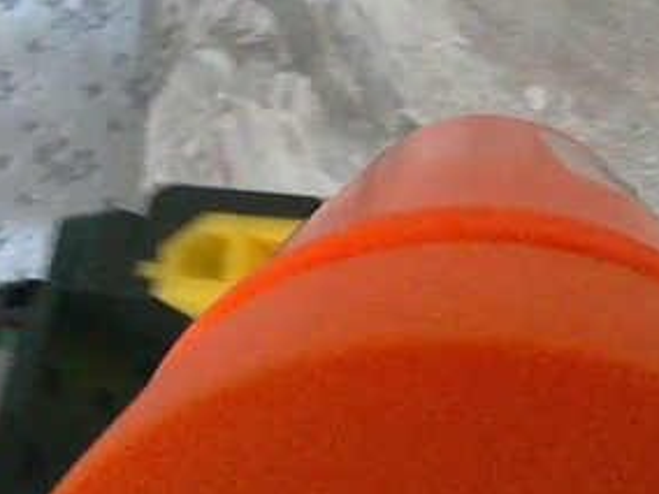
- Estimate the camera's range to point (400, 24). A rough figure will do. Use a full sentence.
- From where the picture was taken, point (400, 24) is about 18 inches away.
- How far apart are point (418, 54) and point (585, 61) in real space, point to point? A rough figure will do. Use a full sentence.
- The vector from point (418, 54) to point (585, 61) has a length of 4 inches.
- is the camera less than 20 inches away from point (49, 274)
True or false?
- True
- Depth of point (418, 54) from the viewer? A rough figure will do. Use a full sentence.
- From the lens, point (418, 54) is about 17 inches away.
